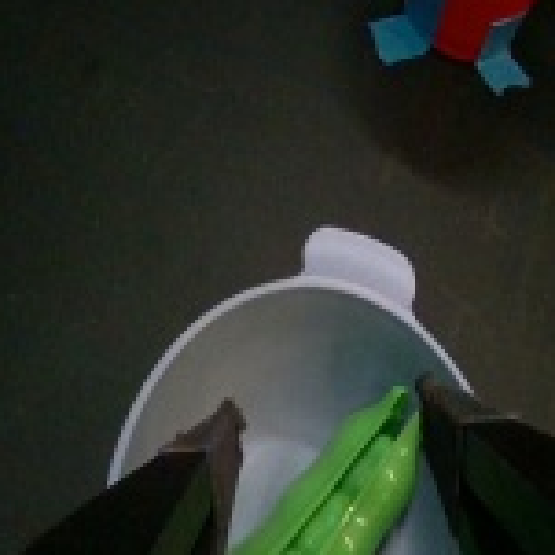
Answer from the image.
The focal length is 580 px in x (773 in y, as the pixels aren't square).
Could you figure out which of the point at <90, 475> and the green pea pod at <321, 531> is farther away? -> The point at <90, 475>.
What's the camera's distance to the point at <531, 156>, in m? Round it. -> 0.27 metres.
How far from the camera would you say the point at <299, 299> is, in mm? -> 180 millimetres.
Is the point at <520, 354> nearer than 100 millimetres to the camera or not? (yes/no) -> No.
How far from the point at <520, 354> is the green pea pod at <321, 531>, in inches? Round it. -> 4 inches.
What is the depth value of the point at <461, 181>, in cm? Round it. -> 26 centimetres.
